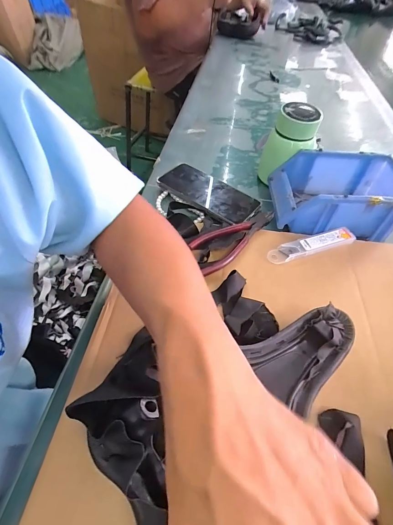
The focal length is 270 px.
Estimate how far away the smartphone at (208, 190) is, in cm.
43.0
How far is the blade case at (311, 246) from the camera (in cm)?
36.4
